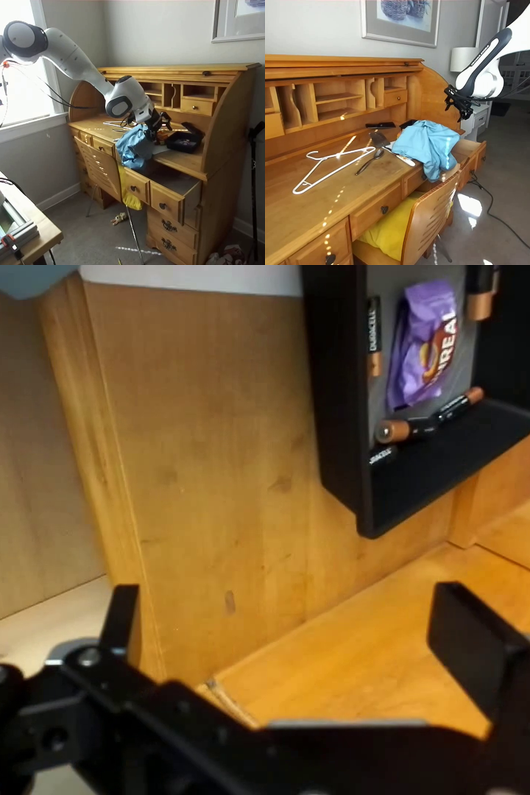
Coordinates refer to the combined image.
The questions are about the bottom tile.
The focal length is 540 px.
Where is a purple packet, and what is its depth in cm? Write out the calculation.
Position in the image: (424, 347)
Edges: (393, 341), (453, 351)
Apparent size = sqrt((453 - 393)^2 + (351 - 341)^2) = 61 px
Physical size ≈ 3.6 cm
Depth = focal length * physical size / apparent size = 540 * 3.6 / 61 = 31.9 cm
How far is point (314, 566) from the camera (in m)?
0.38
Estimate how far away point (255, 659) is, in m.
0.38
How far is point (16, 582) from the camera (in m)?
0.44
